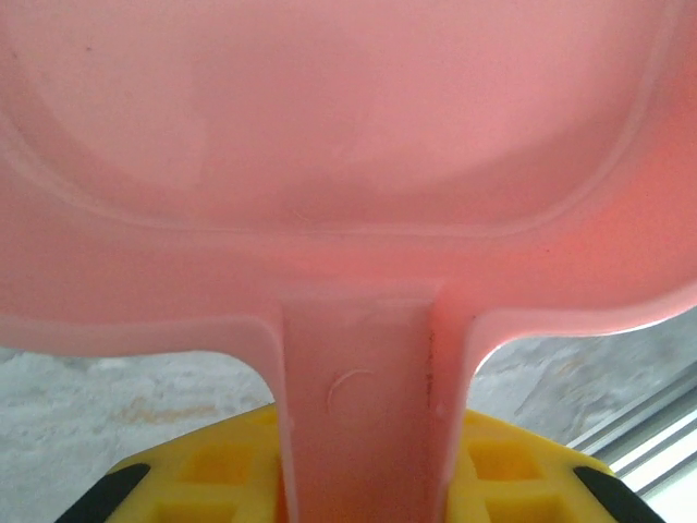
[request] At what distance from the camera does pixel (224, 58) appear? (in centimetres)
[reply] 8.0 centimetres
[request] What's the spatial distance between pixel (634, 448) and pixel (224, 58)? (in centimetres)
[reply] 46.2 centimetres
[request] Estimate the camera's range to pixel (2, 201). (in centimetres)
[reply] 7.2 centimetres
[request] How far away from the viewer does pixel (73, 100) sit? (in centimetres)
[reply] 8.1 centimetres
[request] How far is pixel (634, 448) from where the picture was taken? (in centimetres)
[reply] 38.4 centimetres
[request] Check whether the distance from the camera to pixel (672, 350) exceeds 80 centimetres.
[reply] nope
